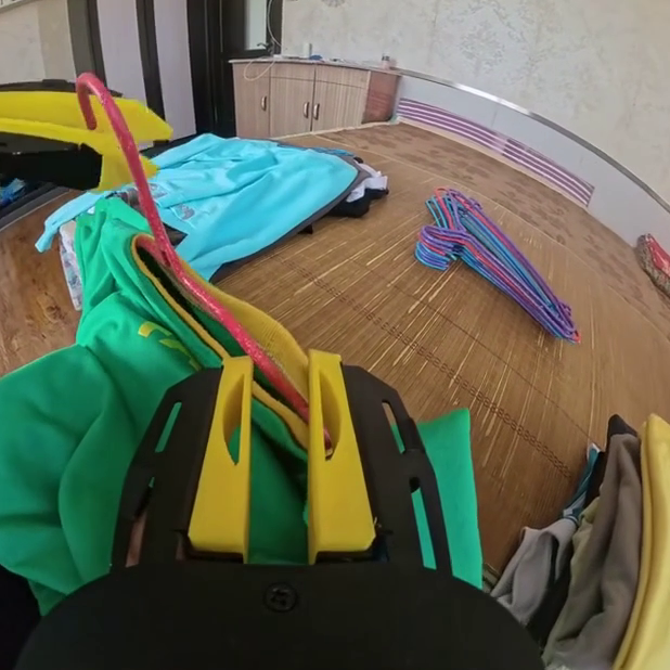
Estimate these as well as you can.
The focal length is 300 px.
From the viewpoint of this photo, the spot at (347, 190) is 74.3 centimetres away.
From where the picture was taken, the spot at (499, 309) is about 62.8 centimetres away.
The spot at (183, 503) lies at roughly 5.7 centimetres from the camera.
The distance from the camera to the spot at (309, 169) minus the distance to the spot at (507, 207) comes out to -44.2 centimetres.
